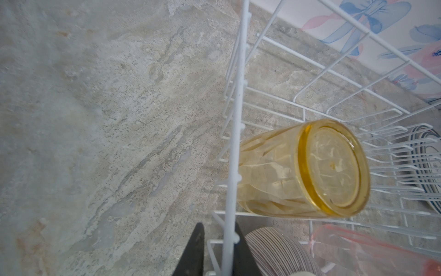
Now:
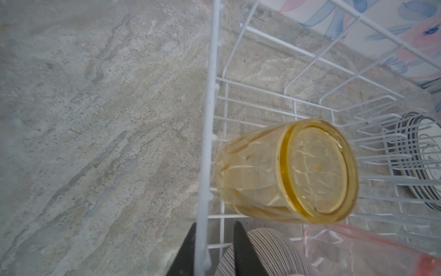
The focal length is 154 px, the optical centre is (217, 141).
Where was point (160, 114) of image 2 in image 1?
[208, 112]
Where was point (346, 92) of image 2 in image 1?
[361, 104]
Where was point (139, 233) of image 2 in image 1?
[192, 215]
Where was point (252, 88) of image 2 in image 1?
[282, 95]
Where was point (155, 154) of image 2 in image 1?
[204, 147]
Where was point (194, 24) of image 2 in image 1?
[233, 36]
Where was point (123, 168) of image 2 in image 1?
[180, 157]
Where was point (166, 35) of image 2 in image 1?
[212, 45]
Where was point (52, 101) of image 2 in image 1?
[125, 95]
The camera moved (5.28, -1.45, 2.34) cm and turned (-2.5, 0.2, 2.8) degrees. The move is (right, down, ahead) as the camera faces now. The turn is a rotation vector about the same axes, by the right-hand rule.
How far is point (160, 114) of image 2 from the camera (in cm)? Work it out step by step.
Match in image 1: (208, 112)
Lens distortion: small
Corrected for the turn = (208, 112) rotated by (2.5, -0.2, -2.8) degrees = (206, 105)
Disparity in x = 206 - 160 = 46 px
Pixels from centre = 206 - 217 = -11 px
Depth = (focal length · move right - pixels from centre · move ahead) / disparity = (154 · 5.28 - (-11) · 2.34) / 46 = (813.12 - (-25.74)) / 46 = 838.86 / 46 = 18.2 cm
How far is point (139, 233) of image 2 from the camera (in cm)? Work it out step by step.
Match in image 1: (192, 215)
Lens distortion: small, but non-square pixels can throw off triangulation
Depth by eye ≈ 15.3 cm
